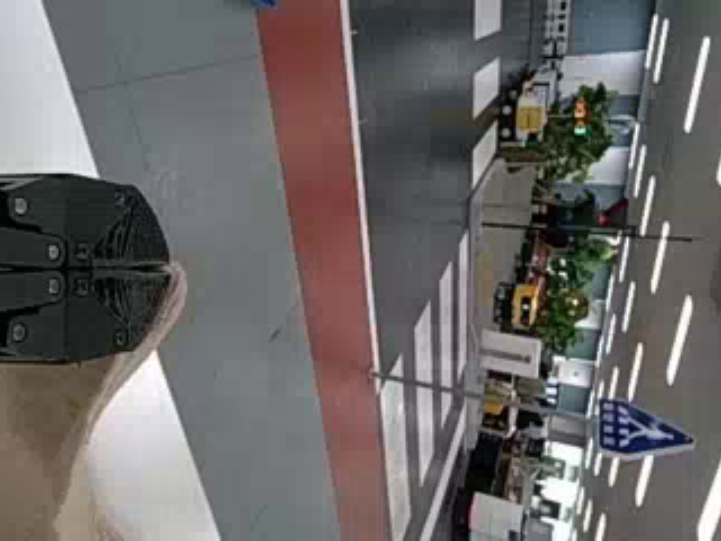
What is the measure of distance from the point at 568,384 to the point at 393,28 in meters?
11.165

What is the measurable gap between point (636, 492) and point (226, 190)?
7.895 meters

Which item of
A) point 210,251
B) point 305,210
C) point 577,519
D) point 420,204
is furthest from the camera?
point 577,519

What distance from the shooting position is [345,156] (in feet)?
9.542

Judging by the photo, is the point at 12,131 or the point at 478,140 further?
the point at 478,140

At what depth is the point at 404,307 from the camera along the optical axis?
14.275 feet

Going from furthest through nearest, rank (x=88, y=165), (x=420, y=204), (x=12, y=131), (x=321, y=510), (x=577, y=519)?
(x=577, y=519) > (x=420, y=204) > (x=321, y=510) > (x=88, y=165) > (x=12, y=131)

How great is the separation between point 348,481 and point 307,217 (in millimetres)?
2042

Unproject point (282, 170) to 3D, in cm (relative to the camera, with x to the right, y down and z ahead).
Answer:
(-36.8, -47.1, 227.2)

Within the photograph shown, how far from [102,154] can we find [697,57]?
8.374 m

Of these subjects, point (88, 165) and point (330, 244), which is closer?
point (88, 165)

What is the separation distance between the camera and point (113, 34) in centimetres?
135.9

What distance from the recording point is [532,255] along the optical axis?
1161.0cm

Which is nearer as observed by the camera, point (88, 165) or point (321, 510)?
point (88, 165)

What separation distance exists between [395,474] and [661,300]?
518.3 cm

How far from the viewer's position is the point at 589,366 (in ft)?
40.280

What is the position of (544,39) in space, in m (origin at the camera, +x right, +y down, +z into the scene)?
(4.660, -5.904, 12.649)

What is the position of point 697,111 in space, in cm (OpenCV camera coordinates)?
(449.3, -213.1, 674.6)

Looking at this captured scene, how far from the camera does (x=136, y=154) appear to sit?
1.480 metres

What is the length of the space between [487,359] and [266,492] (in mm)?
5688

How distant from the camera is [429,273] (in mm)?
5008

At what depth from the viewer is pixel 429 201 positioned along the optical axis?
473.9 cm

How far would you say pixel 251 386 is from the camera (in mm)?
2217
